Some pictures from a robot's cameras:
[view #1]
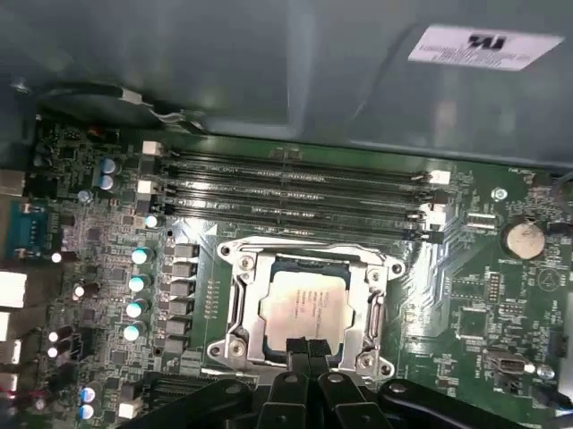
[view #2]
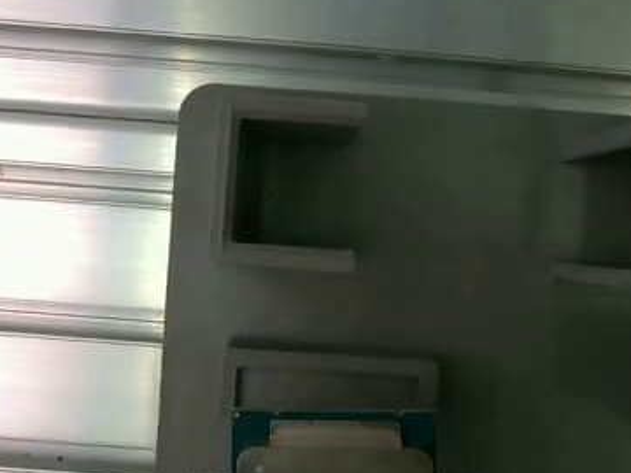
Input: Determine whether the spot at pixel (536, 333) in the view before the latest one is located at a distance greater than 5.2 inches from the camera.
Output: Yep.
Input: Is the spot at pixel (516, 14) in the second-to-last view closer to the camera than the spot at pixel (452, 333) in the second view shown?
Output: Yep.
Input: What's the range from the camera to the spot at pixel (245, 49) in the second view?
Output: 7.8 inches.
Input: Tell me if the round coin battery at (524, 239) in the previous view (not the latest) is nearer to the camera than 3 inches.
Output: Nope.
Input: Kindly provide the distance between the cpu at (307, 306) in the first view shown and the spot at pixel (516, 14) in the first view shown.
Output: 6.0 inches.
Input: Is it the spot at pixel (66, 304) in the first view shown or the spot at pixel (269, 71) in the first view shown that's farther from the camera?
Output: The spot at pixel (66, 304) in the first view shown.
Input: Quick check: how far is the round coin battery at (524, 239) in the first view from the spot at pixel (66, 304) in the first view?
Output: 10.1 inches.
